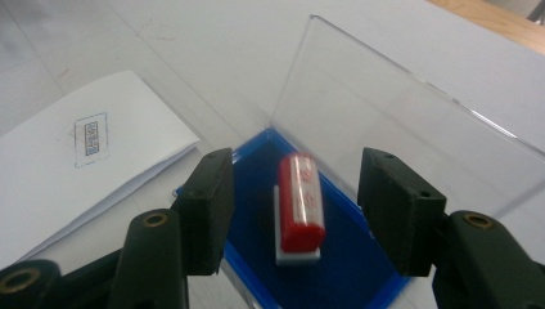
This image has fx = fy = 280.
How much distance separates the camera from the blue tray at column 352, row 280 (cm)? Roughly 15.6 cm
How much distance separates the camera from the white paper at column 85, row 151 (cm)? Roughly 19.8 cm
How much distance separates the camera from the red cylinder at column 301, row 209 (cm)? Roughly 12.0 cm
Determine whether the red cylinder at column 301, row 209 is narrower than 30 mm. Yes
